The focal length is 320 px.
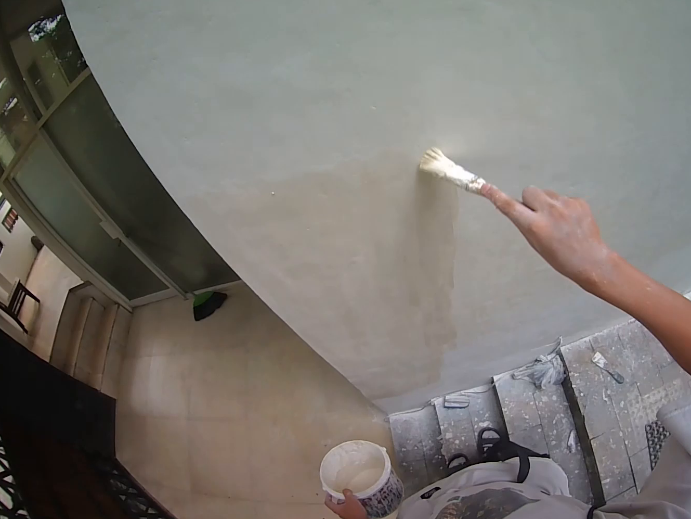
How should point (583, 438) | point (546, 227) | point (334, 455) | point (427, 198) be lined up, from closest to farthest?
point (546, 227) → point (427, 198) → point (334, 455) → point (583, 438)

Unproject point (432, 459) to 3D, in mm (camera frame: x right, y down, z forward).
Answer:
(438, 1104, 1466)

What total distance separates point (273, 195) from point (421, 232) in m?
0.233

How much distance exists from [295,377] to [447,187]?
2159mm

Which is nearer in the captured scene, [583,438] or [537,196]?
[537,196]

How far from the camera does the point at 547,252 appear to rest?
10.47 inches

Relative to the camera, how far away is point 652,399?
2.713 ft

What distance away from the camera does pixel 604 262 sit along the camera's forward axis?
0.243 meters

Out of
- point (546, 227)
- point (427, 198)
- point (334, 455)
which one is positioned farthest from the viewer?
point (334, 455)

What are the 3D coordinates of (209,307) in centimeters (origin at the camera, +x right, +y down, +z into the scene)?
(-133.6, 45.3, 289.7)

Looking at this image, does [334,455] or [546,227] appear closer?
[546,227]

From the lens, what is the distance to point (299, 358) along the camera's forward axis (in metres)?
2.325

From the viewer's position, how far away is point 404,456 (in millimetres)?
1523

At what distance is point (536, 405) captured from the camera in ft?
3.814

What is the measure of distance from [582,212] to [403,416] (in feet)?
5.651

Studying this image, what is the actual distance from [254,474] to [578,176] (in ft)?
8.827

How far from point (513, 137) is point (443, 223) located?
176 millimetres

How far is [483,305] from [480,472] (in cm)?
40.0

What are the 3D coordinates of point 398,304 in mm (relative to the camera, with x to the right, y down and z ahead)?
(111, 95, 664)

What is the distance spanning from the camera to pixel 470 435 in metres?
1.327

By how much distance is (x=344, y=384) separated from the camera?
2.125 meters

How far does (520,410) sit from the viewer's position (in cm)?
117.8

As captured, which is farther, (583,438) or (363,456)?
(583,438)
